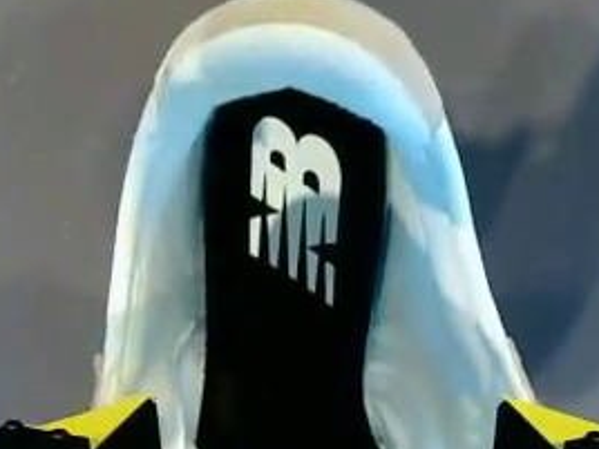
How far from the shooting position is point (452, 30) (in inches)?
7.16

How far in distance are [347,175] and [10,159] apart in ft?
0.50

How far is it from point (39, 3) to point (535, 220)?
24.8 centimetres

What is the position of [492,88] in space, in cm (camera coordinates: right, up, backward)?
(8.3, 6.0, -18.6)

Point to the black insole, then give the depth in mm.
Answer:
(293, 333), 156 mm

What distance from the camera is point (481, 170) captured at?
0.19 m

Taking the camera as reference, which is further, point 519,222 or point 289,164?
point 519,222

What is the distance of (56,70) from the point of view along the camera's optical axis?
0.590 feet

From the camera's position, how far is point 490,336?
4.40 inches

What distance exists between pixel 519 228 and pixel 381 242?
0.285 ft

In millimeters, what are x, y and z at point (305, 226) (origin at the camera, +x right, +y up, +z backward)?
(2, -1, -149)

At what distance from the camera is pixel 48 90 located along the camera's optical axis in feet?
0.59

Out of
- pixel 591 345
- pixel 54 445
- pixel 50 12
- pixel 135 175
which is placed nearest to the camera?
pixel 54 445

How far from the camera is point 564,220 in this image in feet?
0.64

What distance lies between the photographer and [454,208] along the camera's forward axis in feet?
0.35

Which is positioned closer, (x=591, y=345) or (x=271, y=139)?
(x=271, y=139)

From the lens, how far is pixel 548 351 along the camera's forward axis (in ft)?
0.67

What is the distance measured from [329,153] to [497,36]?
10.5 cm
